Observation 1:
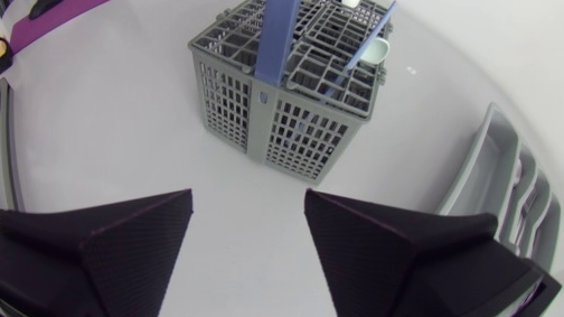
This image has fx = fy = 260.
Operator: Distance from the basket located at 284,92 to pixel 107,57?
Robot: 33.0 centimeters
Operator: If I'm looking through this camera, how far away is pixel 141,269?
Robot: 6.6 centimeters
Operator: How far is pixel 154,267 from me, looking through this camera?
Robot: 7.5 centimeters
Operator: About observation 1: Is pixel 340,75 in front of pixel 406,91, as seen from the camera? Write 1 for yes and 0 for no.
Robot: 1
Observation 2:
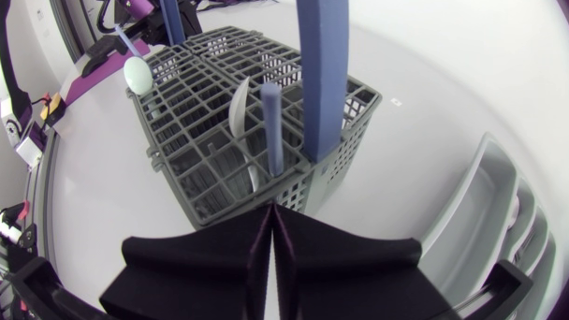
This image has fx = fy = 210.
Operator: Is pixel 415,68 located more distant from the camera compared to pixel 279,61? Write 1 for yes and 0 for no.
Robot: 1
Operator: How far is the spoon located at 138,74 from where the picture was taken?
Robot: 13.9 centimeters
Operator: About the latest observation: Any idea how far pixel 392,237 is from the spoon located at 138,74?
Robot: 29.1 centimeters
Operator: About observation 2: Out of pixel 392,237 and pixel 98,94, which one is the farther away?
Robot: pixel 98,94
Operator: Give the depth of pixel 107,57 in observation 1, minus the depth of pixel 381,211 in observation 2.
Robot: 10.2 centimeters
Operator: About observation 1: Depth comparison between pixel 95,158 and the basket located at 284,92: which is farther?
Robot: pixel 95,158
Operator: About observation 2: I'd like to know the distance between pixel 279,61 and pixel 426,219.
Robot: 23.4 centimeters
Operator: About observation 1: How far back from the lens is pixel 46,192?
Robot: 20.0 centimeters
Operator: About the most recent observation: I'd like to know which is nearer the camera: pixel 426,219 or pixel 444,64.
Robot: pixel 426,219
